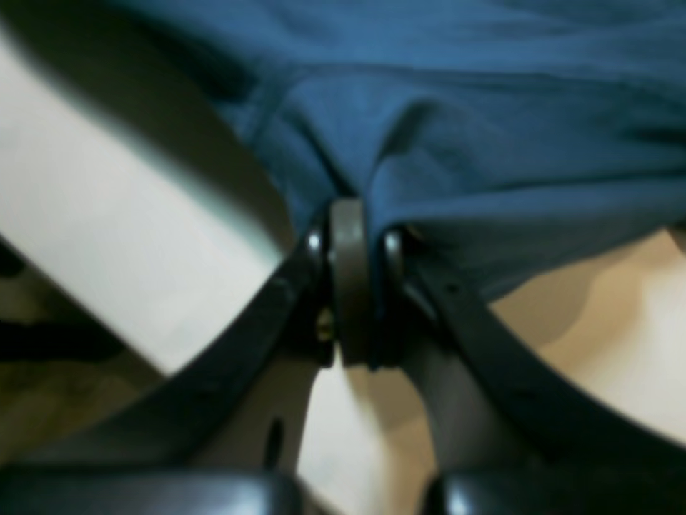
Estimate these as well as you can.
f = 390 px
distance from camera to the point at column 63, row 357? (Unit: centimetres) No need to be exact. Around 105 centimetres.
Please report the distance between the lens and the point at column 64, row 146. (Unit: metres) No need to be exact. 0.26 metres from the camera.
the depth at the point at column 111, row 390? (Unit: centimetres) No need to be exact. I'd say 109 centimetres.
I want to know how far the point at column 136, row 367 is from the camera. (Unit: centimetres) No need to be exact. Maybe 109 centimetres.
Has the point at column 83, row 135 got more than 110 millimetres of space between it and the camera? Yes.
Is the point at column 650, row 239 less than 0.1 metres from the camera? No.
